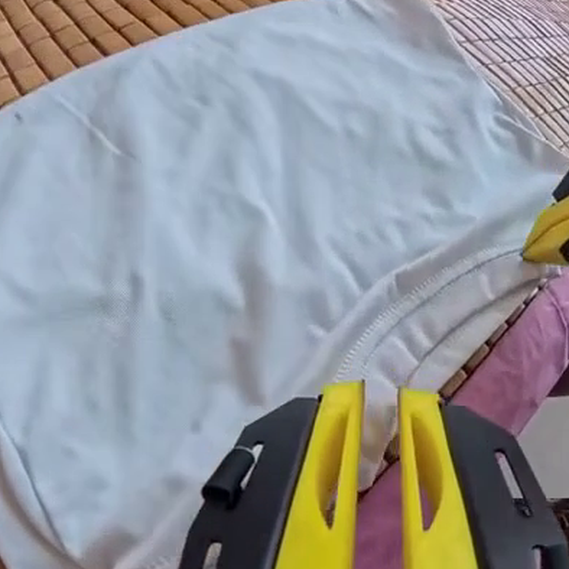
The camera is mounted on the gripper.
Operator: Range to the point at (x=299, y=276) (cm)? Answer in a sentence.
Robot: In this image, the depth of the point at (x=299, y=276) is roughly 24.0cm.
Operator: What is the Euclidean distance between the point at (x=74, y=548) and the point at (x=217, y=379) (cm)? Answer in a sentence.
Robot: The distance separating the point at (x=74, y=548) and the point at (x=217, y=379) is roughly 11.1cm.
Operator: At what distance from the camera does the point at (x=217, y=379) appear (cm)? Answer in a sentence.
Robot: The point at (x=217, y=379) is at a depth of 20.6cm.
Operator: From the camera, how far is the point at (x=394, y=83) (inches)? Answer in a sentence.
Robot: Along the camera's viewing axis, the point at (x=394, y=83) is 13.5in out.
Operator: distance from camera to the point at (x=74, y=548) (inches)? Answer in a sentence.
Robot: From where the picture was taken, the point at (x=74, y=548) is about 6.2in away.
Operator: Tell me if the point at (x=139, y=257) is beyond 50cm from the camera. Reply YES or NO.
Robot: NO.
